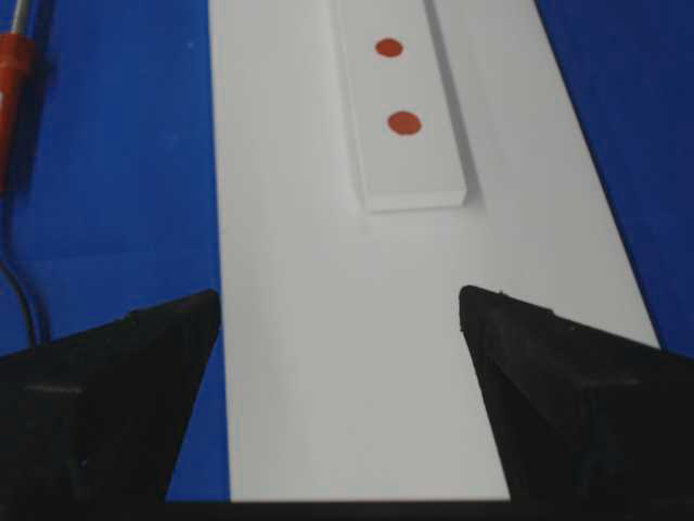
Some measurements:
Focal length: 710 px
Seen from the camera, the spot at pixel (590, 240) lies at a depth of 0.393 m.
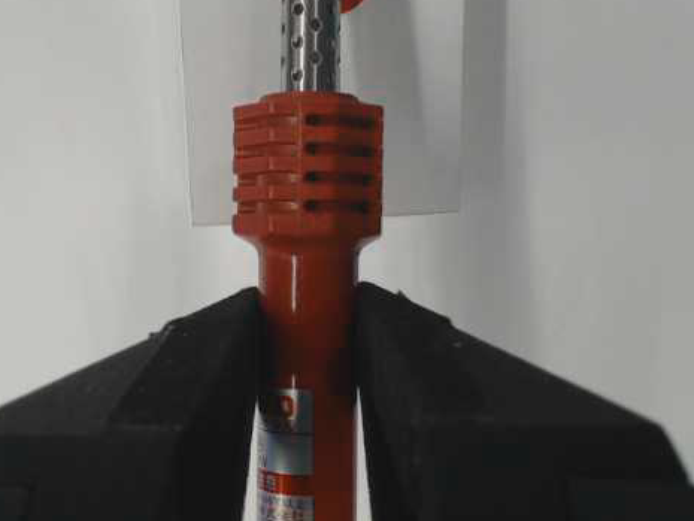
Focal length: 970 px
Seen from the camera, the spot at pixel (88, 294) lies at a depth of 0.224 m.
